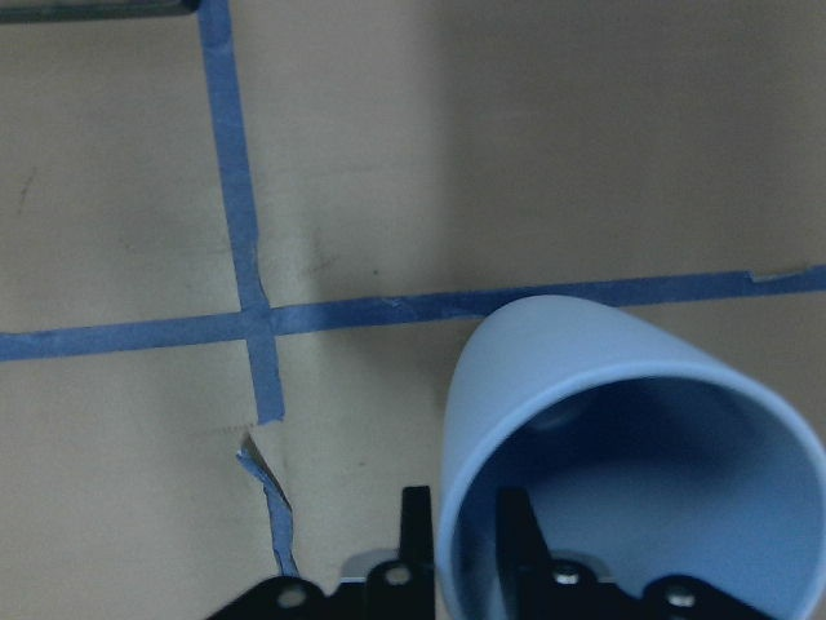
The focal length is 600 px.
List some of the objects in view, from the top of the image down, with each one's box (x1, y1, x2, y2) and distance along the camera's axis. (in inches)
blue tape: [199, 0, 284, 424]; 8.3 in
blue tape: [271, 265, 826, 336]; 8.3 in
blue tape: [0, 313, 245, 362]; 8.2 in
blue tape: [236, 450, 299, 576]; 8.9 in

